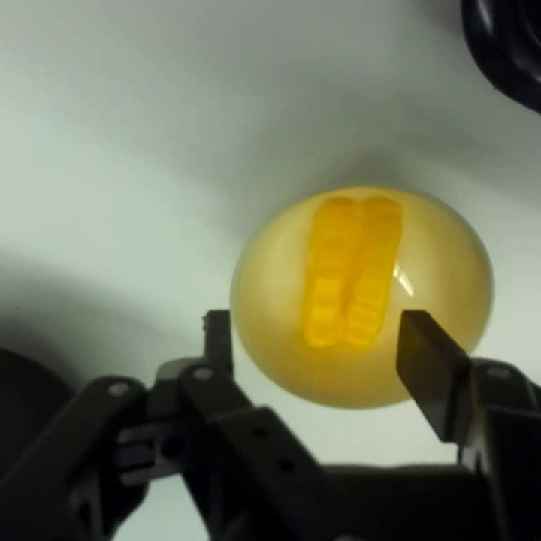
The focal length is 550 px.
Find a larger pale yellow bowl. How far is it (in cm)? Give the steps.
Pixel: (340, 376)
Edges: (260, 367), (461, 218)
Apparent span = sqrt((461 - 260)^2 + (367 - 218)^2) = 250 px
Real span: about 8.2 cm
Distance = focal length * real span / apparent span = 550 * 8.2 / 250 = 18.0 cm
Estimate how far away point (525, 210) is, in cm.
19.4
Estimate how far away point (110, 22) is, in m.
0.18
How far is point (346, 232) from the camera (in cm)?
16.6
